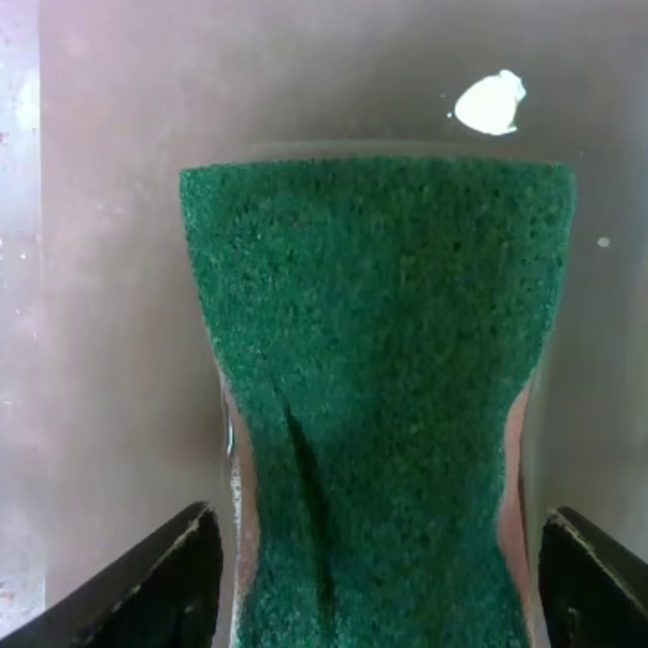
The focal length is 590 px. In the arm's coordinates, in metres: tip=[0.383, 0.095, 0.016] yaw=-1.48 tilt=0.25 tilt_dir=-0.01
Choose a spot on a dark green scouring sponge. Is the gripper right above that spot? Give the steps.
Dark green scouring sponge: at (377, 261)
Going straight down, the gripper lands at: (377, 535)
Gap right in the image ≈ -0.001 m
Gap up in the image ≈ 0.045 m
Image right, in the arm's axes = (cos(yaw), sin(yaw)) = (cos(-1.48), sin(-1.48)) = (0.091, -0.996)
Image up, in the arm's axes = (-sin(yaw), cos(yaw)) = (0.996, 0.091)
Move = gap right * image right + gap up * image up = -0.001 * (0.091, -0.996) + 0.045 * (0.996, 0.091) = (0.045, 0.005) m
New position = tip + move = (0.383, 0.095) + (0.045, 0.005) = (0.428, 0.100) m
Length of the move = sqrt(0.045^2 + 0.005^2) = 0.045 m
Lined up (within 0.02 m)? 0.045 >= 0.02, so no
